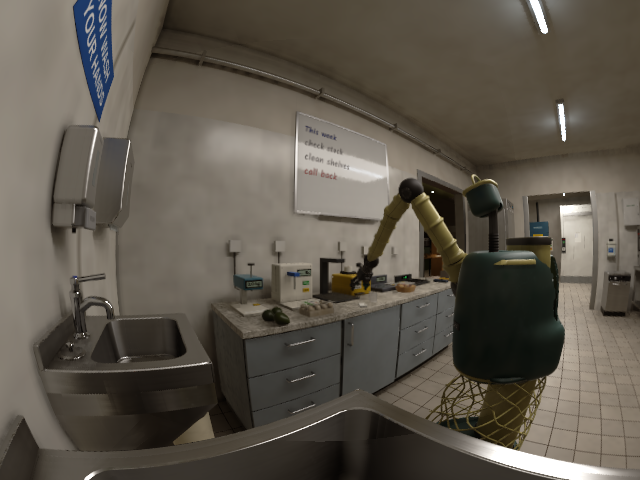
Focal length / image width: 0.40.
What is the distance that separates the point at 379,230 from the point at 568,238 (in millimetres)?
8318

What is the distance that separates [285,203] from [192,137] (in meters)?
0.866

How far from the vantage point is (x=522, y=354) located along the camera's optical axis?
0.634 meters

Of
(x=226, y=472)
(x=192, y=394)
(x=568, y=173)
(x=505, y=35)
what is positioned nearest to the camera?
(x=226, y=472)

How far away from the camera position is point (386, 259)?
8.826 feet

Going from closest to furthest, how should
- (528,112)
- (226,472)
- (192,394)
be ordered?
(226,472) < (192,394) < (528,112)

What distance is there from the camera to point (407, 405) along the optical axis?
1558 mm

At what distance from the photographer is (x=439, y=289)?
7.079ft

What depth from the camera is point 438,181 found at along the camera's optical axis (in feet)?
11.438

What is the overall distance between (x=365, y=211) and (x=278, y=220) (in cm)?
95.2

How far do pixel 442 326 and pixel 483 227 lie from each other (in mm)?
2653

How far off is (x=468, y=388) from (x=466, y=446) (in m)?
1.958

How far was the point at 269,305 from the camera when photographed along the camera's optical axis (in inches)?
64.10

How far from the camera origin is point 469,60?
5.521ft

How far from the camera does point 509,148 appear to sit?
137.04 inches

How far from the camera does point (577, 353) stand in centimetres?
157.3

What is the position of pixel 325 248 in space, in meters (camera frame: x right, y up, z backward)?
(0.047, -0.073, -2.194)

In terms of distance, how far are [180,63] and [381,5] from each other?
5.040ft

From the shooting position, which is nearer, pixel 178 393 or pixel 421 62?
pixel 178 393

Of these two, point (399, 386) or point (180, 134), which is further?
point (399, 386)

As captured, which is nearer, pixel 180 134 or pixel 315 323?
pixel 315 323

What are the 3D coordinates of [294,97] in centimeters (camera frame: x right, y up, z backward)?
(-22.5, 125.8, -202.0)

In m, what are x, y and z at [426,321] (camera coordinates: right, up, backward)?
(0.936, -0.716, -2.045)
